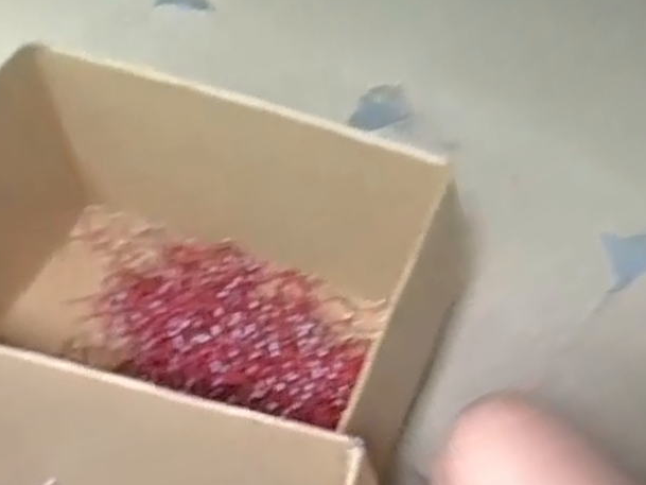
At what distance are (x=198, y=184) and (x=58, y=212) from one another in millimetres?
216

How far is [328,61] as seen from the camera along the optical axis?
154.2cm

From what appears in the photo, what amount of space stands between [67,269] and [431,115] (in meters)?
0.72

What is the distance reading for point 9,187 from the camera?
3.674ft

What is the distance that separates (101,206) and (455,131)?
651 mm

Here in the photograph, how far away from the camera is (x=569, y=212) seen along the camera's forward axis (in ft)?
4.70

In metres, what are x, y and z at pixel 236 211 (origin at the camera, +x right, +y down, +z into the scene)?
(-0.133, -0.047, 1.257)

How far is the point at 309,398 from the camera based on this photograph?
3.573 feet

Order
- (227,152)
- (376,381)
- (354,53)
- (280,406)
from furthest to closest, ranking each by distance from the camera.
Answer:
(354,53), (227,152), (280,406), (376,381)

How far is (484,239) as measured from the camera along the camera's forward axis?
1599mm

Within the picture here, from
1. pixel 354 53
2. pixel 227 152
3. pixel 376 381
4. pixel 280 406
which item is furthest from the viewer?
pixel 354 53

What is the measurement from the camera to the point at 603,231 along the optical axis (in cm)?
139.1

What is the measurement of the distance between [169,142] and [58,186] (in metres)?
0.18

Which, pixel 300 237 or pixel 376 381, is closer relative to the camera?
pixel 376 381

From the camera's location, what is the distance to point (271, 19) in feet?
5.16

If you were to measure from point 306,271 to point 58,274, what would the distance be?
37.5cm

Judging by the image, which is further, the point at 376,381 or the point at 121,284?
the point at 121,284

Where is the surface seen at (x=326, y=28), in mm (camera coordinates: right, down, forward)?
(5, -392, 1538)

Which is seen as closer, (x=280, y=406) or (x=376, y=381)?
(x=376, y=381)

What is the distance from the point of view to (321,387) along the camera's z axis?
109.4cm

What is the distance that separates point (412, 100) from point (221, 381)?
713 millimetres

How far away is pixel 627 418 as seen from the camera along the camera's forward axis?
4.463ft

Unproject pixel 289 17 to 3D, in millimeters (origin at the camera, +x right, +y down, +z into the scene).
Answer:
(-65, -420, 1567)
